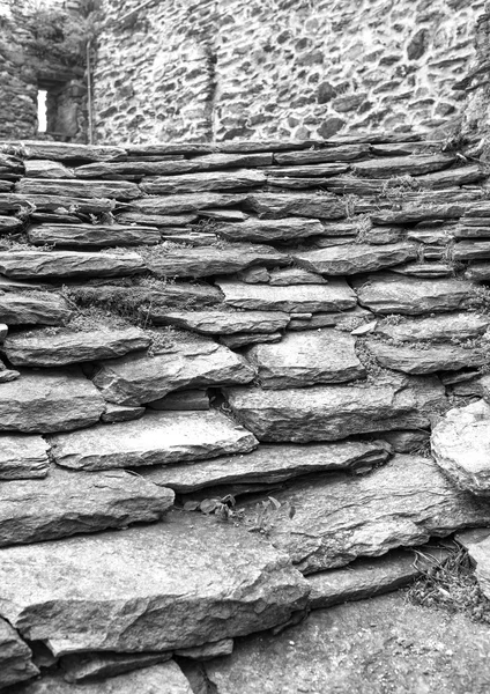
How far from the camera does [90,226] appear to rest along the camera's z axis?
4719 millimetres

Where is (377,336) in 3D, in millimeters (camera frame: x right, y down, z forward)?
(825, -68, 4445)

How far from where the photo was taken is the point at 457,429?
3.82 m

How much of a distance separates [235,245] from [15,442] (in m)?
2.31

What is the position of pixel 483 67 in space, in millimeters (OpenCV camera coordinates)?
(2021, -2363, 6035)

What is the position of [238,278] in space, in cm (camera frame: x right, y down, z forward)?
(-4, -46, 475)

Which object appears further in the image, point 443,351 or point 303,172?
point 303,172

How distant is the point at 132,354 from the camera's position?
12.9 ft

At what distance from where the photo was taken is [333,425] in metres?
3.81

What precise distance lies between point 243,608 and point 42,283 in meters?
2.29

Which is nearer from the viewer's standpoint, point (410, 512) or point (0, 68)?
point (410, 512)

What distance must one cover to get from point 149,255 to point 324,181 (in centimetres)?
180

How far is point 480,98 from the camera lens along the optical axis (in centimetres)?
609

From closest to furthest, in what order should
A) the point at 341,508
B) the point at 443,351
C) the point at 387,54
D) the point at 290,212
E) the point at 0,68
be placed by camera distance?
the point at 341,508, the point at 443,351, the point at 290,212, the point at 387,54, the point at 0,68

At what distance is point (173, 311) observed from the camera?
4320 mm

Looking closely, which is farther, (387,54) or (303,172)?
(387,54)

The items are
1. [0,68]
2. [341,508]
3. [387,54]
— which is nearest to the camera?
[341,508]

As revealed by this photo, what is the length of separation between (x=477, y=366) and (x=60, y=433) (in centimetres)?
244

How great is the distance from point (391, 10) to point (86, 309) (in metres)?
5.10

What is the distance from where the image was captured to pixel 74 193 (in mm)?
5070

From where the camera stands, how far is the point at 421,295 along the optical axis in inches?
184

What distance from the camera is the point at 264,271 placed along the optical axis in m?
4.79

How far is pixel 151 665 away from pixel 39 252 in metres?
2.55
